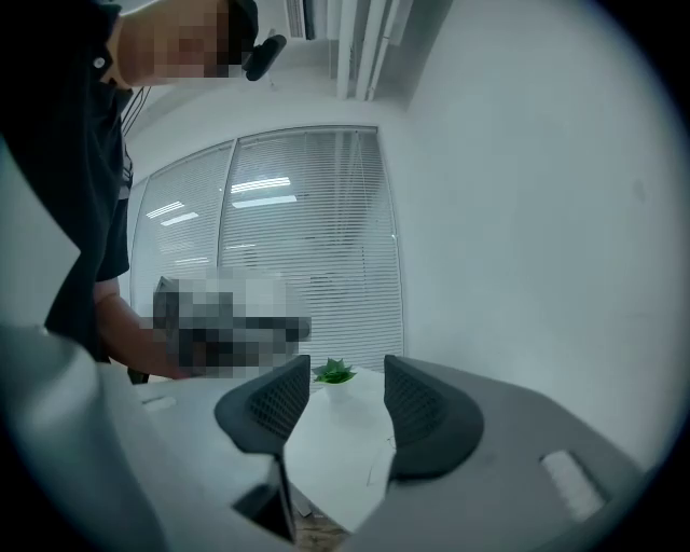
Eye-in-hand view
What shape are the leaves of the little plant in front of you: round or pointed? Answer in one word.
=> Pointed
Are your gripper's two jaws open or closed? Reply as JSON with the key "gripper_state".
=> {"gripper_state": "open"}
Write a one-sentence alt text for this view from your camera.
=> A robot gripper points toward a small potted green plant on a white surface while a person in a dark shirt stands at the left near windows with blinds.
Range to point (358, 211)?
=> I'd estimate 948 mm.
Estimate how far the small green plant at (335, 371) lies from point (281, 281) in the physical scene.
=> Around 569 mm.
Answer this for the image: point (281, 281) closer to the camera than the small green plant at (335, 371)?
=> nope
